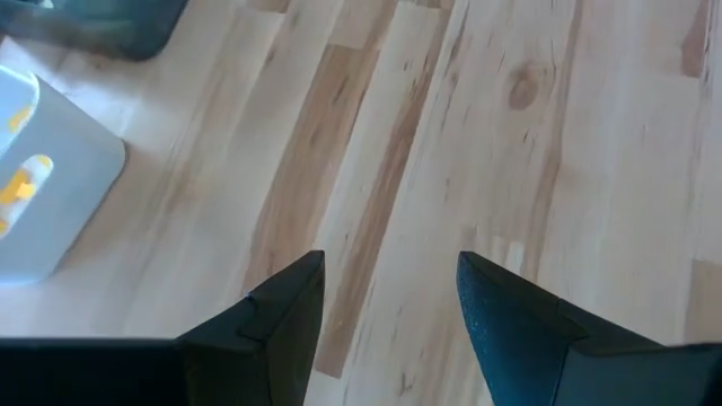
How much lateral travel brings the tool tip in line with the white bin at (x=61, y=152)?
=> 0.200 m to the left
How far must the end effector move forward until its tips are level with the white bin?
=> 0.127 m
